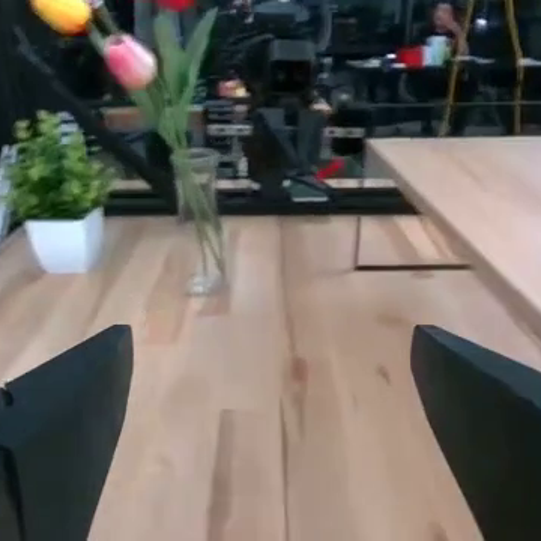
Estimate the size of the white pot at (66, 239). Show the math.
Actual size ≈ 7.6 cm
Opposite edges: (34, 250), (102, 239)
Size in the image = √((102 - 34)² + (250 - 239)²) = 69 px
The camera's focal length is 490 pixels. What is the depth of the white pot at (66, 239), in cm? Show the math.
Depth = focal length · actual size / size in the image = 490 · 7.6 / 69 = 54.0 cm
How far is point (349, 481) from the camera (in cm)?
30.5
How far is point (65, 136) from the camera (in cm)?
51.1
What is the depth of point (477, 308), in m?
0.474
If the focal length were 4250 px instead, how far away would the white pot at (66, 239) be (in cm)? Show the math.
Depth = focal length · actual size / size in the image = 4250 · 7.6 / 69 = 468.1 cm
